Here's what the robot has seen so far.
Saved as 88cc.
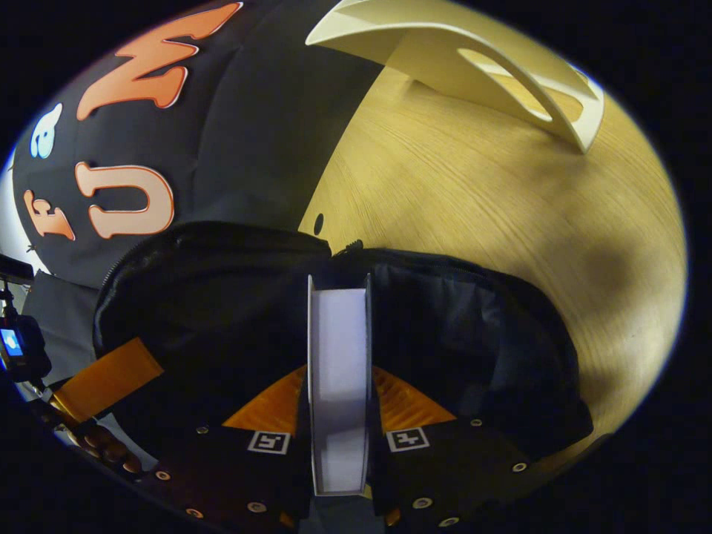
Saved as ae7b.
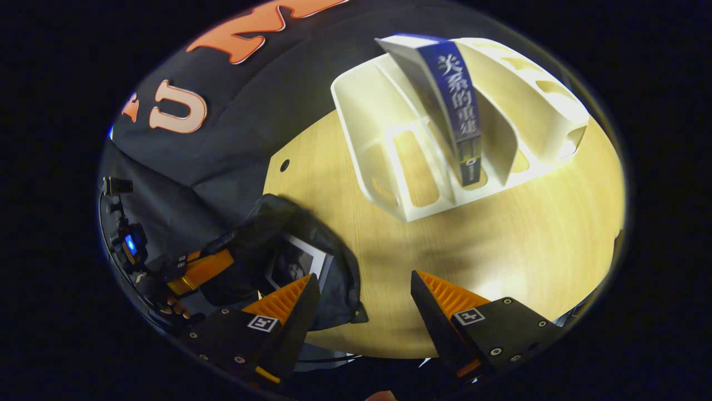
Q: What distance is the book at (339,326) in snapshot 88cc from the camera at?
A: 0.130 m
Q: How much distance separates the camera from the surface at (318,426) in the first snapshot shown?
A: 0.102 m
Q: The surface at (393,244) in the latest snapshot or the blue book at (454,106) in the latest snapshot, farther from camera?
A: the surface at (393,244) in the latest snapshot
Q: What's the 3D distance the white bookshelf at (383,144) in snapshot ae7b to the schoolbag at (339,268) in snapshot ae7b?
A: 0.276 m
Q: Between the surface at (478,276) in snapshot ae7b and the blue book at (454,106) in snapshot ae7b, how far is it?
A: 0.232 m
